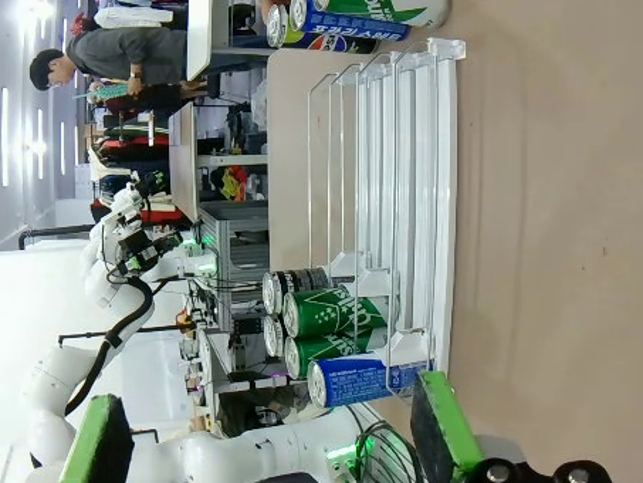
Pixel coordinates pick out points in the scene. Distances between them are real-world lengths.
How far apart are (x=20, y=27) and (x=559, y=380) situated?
507.3 cm

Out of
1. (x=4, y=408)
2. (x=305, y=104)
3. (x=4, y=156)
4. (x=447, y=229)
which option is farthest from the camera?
(x=4, y=156)

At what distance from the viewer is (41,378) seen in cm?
95.6

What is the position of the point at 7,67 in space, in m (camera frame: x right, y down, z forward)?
(-2.727, -1.561, 3.776)

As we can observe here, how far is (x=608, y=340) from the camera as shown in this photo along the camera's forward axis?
13.49 inches

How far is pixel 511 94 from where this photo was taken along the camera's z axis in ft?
1.399

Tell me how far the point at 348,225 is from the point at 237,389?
2.518m

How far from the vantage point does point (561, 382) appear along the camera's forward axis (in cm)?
38.7

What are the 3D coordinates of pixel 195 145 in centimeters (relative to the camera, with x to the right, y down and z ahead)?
(-60.3, -46.4, 240.6)

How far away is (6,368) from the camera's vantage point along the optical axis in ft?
11.338

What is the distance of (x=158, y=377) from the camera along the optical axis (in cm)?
298.5

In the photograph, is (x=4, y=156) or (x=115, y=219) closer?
(x=115, y=219)

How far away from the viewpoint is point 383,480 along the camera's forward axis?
99.3 centimetres

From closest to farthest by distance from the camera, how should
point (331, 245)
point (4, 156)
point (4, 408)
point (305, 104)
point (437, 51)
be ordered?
point (437, 51)
point (331, 245)
point (305, 104)
point (4, 408)
point (4, 156)

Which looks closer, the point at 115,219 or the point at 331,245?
the point at 331,245

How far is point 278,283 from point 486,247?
26.4 cm

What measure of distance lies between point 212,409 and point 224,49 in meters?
1.909

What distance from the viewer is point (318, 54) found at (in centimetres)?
82.6

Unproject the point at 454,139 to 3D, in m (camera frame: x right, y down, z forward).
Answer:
(0.136, -0.103, 0.508)

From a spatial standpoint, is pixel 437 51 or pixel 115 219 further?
pixel 115 219

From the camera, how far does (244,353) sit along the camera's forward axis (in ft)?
11.253

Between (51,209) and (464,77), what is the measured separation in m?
5.883

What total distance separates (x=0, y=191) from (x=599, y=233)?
4.551 metres
